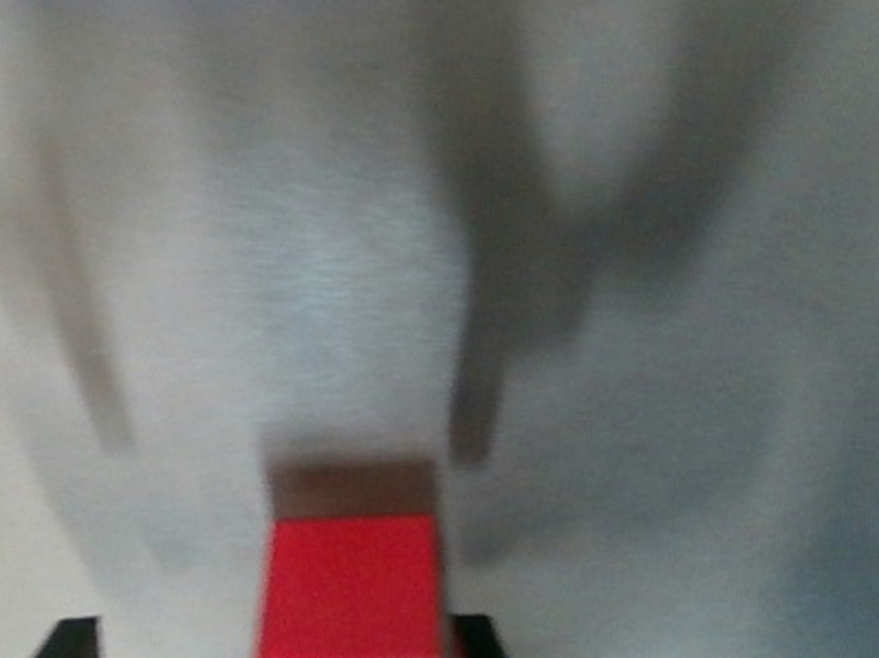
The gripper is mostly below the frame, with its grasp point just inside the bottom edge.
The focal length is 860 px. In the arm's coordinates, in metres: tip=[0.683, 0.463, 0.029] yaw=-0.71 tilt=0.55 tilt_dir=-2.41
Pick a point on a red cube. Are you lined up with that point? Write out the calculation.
Red cube: pixel (349, 628)
Going straight down, the gripper lands at: (275, 650)
Error right in the image ≈ 0.014 m
Error up in the image ≈ 0.005 m
Image right, in the arm's axes = (cos(yaw), sin(yaw)) = (cos(-0.71), sin(-0.71)) = (0.758, -0.652)
Image up, in the arm's axes = (-sin(yaw), cos(yaw)) = (0.652, 0.758)
Move = error right × image right + error up × image up = 0.014 × (0.758, -0.652) + 0.005 × (0.652, 0.758) = (0.014, -0.005) m
Goal = tip + move = (0.683, 0.463) + (0.014, -0.005) = (0.697, 0.458) m
Distance to move = √(0.014² + (-0.005)²) = 0.015 m
Lined up (within 0.02 m)? 0.015 < 0.02, so yes
